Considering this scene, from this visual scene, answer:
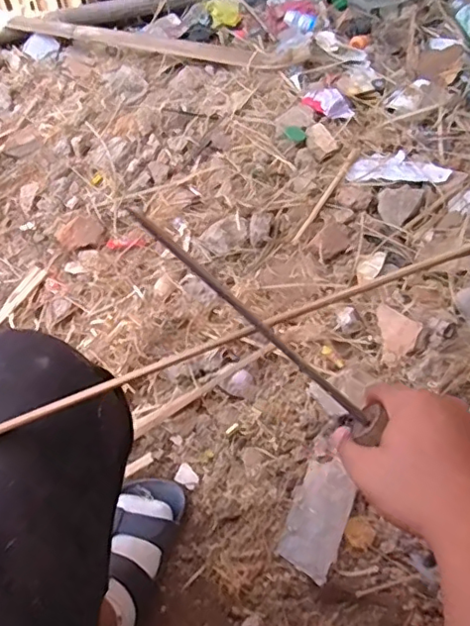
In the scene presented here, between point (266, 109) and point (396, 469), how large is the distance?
3.154 ft

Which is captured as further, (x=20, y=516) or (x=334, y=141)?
(x=334, y=141)

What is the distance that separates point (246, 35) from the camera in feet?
4.200

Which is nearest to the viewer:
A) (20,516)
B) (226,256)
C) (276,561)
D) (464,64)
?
(20,516)

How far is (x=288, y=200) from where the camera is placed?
101.4cm

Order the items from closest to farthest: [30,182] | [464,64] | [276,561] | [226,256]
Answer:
[276,561]
[226,256]
[30,182]
[464,64]

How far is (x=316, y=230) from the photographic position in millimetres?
967

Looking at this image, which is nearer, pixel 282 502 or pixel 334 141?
pixel 282 502

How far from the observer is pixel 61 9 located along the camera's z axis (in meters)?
1.279

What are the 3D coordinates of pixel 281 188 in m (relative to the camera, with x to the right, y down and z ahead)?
(0.086, -0.231, 1.029)

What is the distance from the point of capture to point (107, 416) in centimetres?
44.0

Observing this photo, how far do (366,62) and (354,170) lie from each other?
1.150ft

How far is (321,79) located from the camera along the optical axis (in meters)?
1.193

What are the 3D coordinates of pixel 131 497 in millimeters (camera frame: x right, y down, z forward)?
(-137, 244, 752)

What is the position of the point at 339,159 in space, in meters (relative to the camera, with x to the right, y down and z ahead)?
(0.201, -0.295, 1.065)

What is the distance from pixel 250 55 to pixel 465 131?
19.19 inches

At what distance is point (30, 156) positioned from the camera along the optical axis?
109.9cm

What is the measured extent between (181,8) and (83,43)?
269 millimetres

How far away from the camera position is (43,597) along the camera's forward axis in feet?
1.222

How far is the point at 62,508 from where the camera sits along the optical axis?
393 mm

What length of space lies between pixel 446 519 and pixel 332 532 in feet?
1.466

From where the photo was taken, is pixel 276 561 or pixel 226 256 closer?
pixel 276 561

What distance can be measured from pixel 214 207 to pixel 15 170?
41.2 centimetres
